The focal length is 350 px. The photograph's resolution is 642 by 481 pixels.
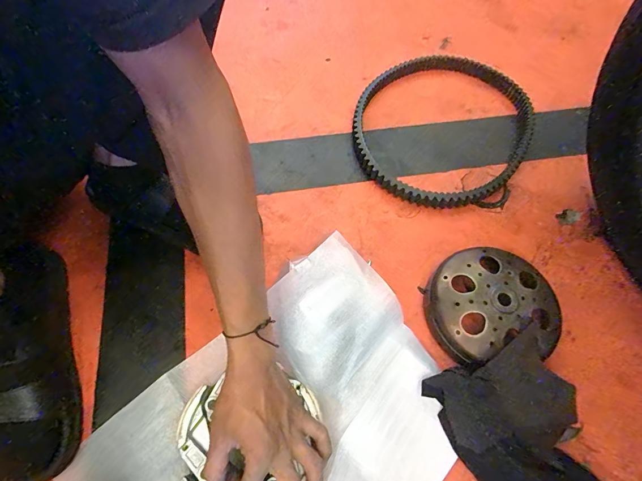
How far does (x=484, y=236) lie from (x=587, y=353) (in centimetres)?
19.5

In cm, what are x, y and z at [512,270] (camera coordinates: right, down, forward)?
(23.8, 3.8, 43.3)

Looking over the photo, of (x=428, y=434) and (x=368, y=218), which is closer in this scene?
(x=428, y=434)

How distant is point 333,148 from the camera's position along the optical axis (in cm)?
58.2

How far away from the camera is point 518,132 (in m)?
0.61

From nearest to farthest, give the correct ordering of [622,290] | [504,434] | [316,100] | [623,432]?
[504,434] → [623,432] → [622,290] → [316,100]

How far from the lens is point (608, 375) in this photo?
436mm

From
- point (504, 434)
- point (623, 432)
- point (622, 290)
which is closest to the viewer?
point (504, 434)

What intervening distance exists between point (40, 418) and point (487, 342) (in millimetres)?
480

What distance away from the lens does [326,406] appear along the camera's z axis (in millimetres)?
372

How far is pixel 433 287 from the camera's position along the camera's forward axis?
43.6 cm

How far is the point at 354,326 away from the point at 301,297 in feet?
0.23

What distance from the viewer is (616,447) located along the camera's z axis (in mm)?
396

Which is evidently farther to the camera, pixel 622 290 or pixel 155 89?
pixel 622 290

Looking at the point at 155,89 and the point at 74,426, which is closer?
the point at 155,89

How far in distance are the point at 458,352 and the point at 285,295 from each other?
0.21 meters

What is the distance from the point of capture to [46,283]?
0.42 m

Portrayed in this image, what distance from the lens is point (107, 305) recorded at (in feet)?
1.45

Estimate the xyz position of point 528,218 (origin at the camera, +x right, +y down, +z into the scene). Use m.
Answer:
(0.322, -0.034, 0.538)

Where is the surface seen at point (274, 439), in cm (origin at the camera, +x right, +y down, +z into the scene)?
(-4.2, 18.0, 31.4)

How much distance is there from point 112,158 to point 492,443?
1.693ft

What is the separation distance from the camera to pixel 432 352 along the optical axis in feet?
1.42

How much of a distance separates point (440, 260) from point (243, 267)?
0.976 feet
